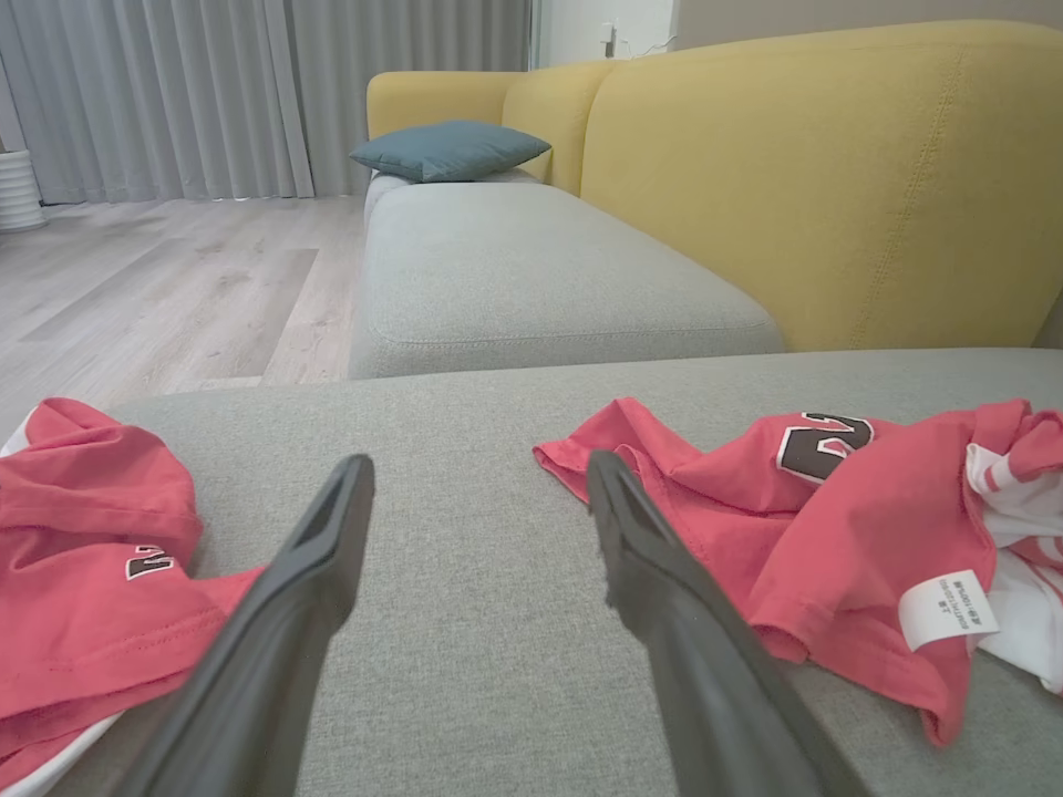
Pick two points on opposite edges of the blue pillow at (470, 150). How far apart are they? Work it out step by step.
True span ~ 66.7 cm
Edge pixels: (350, 154), (550, 148)
Span in the image = sqrt((550 - 350)**2 + (154 - 148)**2) = 200 px
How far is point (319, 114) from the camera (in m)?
3.318
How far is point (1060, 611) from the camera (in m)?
0.221
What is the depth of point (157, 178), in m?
3.332
